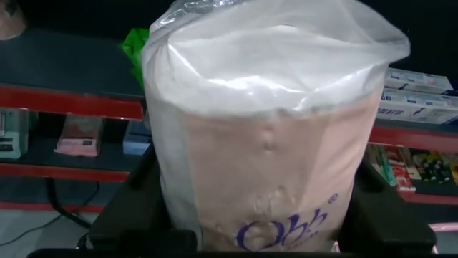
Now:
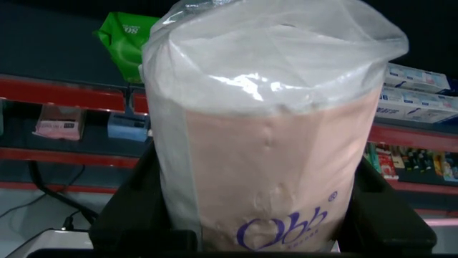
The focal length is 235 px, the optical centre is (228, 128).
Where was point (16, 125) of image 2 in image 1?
[38, 144]
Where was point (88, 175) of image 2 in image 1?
[102, 195]
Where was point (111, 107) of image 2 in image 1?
[127, 116]
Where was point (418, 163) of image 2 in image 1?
[435, 173]
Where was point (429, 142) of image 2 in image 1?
[439, 144]
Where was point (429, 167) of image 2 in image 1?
[447, 178]
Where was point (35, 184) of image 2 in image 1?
[51, 205]
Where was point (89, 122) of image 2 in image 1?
[106, 140]
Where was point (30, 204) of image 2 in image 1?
[45, 226]
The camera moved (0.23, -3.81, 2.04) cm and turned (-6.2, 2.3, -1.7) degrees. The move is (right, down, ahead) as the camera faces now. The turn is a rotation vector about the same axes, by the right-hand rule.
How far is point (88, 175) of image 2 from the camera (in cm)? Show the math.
Match in image 1: (102, 195)
Lens distortion: small
Corrected for the turn = (102, 195) rotated by (6.2, -2.3, 1.7) degrees = (91, 166)
Parallax in y = 166 - 175 = -9 px, too small to triangulate
Depth ≈ 105.3 cm
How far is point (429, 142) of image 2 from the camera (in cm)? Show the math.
Match in image 1: (439, 144)
Lens distortion: small
Corrected for the turn = (439, 144) rotated by (6.2, -2.3, 1.7) degrees = (422, 124)
Parallax in y = 124 - 142 = -18 px
Pixels from centre = 124 - 128 = -4 px
Depth = (focal length * move down - pixels from centre * move ahead) / parallax = (235 * (-3.81) - (-4) * 2.04) / (-18) = (-895.35 - (-8.16)) / (-18) = -887.19 / (-18) = 49.3 cm
